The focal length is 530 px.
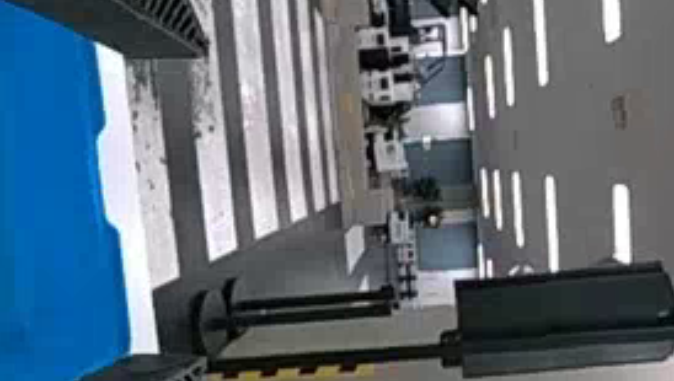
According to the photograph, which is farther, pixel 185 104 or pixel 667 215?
pixel 667 215

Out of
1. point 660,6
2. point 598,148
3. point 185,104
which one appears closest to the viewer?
point 185,104

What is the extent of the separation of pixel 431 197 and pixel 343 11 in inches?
219.28

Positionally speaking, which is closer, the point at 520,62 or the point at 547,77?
the point at 547,77

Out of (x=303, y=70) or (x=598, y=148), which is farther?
(x=303, y=70)

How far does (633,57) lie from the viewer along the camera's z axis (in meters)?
3.76

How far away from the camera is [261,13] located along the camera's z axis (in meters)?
4.00

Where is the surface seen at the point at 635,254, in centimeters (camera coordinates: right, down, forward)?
(232.1, 49.6, 387.5)

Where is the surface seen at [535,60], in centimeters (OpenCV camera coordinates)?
(254.5, -167.9, 662.9)

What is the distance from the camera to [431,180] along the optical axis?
11581mm

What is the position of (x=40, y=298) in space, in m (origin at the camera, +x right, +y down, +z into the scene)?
(-0.242, 0.090, 0.465)

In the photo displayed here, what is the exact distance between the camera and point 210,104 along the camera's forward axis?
9.638 feet

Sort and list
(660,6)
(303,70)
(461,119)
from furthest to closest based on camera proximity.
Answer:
(461,119) → (303,70) → (660,6)

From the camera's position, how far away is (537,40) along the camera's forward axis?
21.189 ft

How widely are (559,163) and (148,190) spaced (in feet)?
16.34

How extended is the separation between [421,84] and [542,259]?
5.27 metres

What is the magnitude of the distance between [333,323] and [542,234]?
4.61 metres

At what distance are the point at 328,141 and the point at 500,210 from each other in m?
4.20

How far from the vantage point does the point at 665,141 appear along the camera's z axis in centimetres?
332.2

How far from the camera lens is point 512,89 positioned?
26.040 ft

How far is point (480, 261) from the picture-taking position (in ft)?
35.56

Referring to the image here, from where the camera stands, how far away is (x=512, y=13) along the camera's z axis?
7.62 metres

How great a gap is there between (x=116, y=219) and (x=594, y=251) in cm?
499.5
